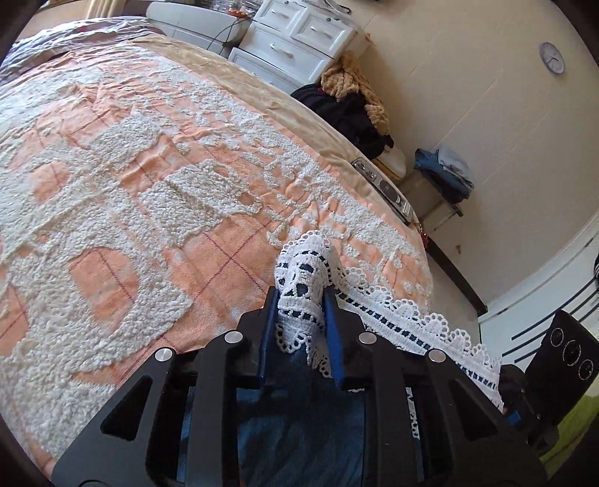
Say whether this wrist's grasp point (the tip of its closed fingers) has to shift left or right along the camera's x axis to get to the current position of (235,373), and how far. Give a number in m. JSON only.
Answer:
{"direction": "left", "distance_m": 0.020}

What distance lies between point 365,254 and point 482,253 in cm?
169.1

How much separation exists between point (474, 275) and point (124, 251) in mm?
2040

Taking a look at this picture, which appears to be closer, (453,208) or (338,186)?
(338,186)

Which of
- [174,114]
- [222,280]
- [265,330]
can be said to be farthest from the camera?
[174,114]

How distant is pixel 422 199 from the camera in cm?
126.6

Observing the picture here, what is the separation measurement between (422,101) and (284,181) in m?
1.271

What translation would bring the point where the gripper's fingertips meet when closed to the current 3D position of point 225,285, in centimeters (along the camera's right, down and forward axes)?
(-5.1, -0.3, 2.3)

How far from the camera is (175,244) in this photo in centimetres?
14.9

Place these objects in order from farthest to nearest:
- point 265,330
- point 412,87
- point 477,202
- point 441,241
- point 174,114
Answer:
point 441,241 → point 477,202 → point 412,87 → point 174,114 → point 265,330

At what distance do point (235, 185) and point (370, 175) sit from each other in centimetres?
29.3

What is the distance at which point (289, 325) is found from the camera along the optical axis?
0.102 metres

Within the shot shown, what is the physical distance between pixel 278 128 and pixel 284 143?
3.8 cm

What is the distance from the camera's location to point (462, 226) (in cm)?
130.1

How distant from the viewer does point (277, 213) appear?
0.221m

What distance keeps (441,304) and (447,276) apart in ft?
1.118

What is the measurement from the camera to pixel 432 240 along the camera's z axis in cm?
147.4

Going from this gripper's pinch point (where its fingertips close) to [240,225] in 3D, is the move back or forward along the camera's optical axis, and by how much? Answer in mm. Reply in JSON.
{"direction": "forward", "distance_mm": 53}

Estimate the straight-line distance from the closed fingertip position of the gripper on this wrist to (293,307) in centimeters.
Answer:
2.9

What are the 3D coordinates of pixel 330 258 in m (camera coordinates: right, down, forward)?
(0.018, 0.011, 0.133)

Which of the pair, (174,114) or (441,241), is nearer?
(174,114)

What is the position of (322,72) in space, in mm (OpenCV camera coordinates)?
(115, -803, 895)

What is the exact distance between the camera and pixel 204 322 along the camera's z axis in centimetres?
13.2

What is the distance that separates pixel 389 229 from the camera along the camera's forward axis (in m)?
0.307

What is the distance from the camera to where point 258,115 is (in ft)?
1.018

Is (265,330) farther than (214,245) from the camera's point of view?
No

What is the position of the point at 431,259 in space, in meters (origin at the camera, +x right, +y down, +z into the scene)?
(0.993, 0.156, 1.527)
